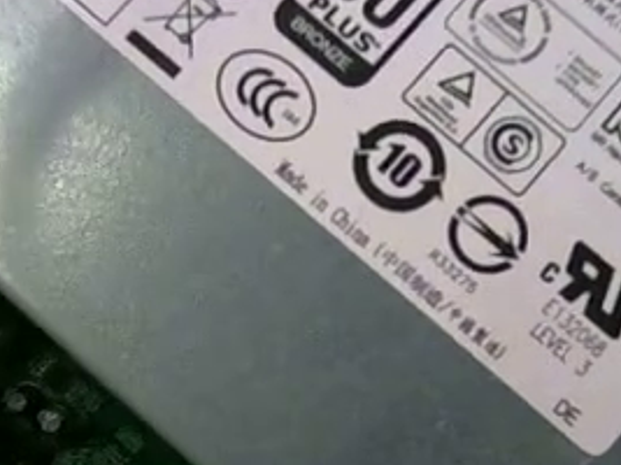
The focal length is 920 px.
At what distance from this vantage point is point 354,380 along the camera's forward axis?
66 millimetres

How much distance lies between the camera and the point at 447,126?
7.1 centimetres

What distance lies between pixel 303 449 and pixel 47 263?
23mm

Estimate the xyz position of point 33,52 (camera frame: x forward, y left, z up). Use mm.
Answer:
(69, 21, 13)

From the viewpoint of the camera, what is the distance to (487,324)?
0.068m

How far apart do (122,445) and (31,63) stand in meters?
0.146

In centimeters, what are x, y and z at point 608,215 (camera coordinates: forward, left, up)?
(7.0, -2.2, 0.1)

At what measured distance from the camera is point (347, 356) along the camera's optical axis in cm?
6.6

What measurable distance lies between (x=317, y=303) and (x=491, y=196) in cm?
1.5

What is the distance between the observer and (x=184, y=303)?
0.218 feet

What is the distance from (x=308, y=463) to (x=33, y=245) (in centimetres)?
2.5

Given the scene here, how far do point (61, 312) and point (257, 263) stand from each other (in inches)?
0.57

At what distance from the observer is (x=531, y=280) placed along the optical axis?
0.226 ft

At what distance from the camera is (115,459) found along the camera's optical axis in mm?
200

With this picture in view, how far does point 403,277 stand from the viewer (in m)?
0.068

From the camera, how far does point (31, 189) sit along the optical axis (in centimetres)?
6.7

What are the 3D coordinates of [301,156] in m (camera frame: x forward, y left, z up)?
(0.069, 0.001, 0.005)
